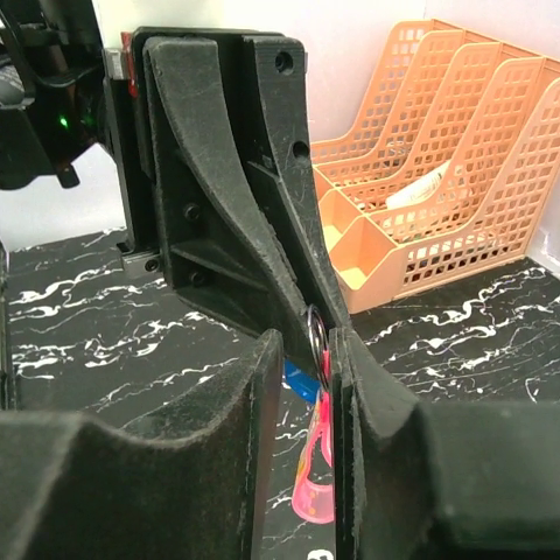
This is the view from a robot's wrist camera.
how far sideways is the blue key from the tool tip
Roughly 4 millimeters left for the blue key.
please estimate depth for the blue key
I'd estimate 171 millimeters.
